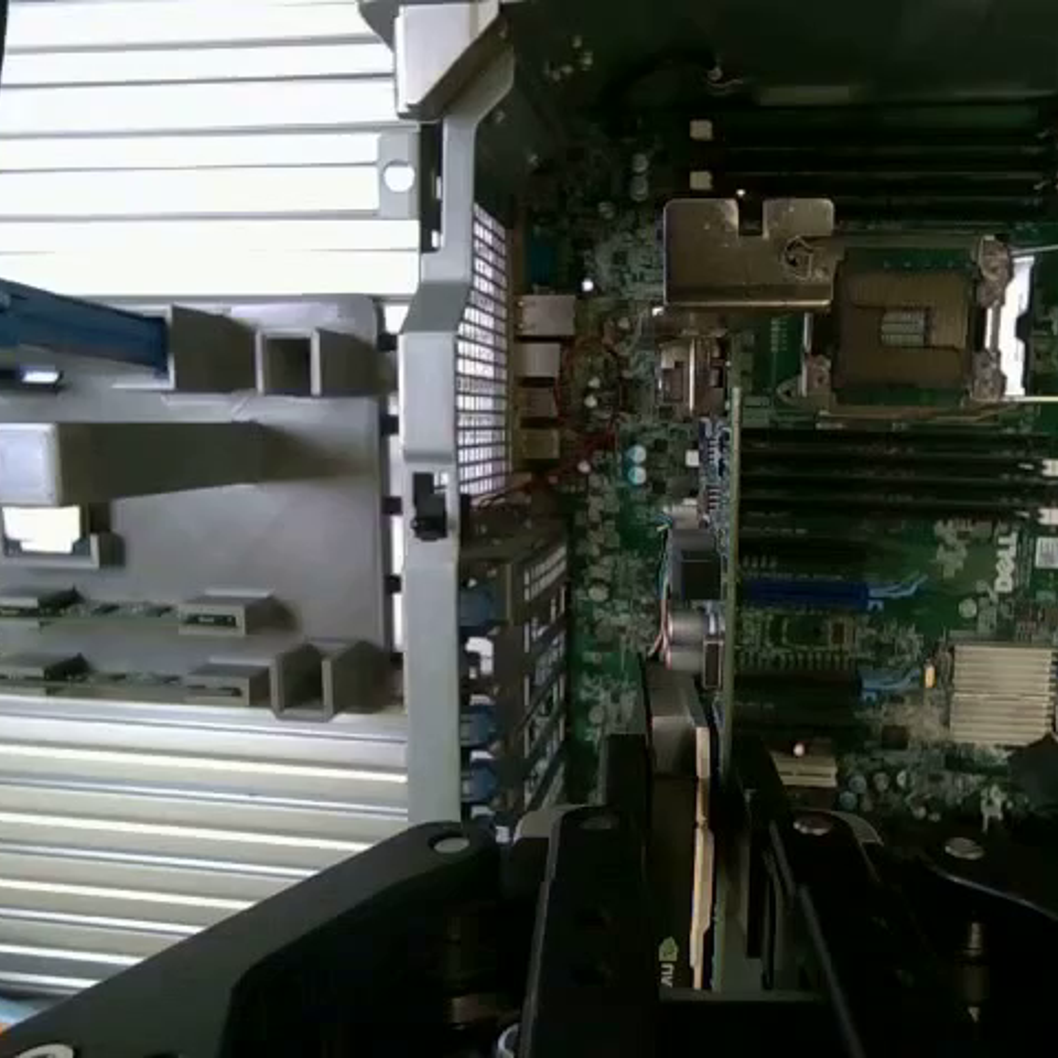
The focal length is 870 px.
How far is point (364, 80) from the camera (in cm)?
40.6
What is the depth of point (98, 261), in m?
0.43
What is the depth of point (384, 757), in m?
0.45
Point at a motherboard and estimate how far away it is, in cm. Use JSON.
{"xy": [920, 457], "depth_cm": 37.2}
